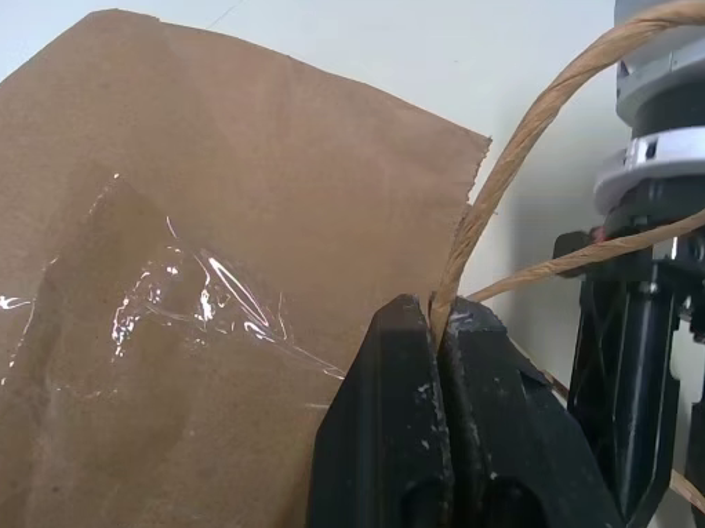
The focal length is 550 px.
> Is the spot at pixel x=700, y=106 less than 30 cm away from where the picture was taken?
Yes
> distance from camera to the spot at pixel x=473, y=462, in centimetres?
Roughly 5.8 cm.
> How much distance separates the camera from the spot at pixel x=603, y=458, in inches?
It's roughly 4.7 in from the lens.
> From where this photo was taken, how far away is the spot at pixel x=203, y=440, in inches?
Looks like 4.2 in.
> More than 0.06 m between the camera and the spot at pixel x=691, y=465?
Yes
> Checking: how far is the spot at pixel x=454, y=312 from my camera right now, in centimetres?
The depth is 7.9 cm.
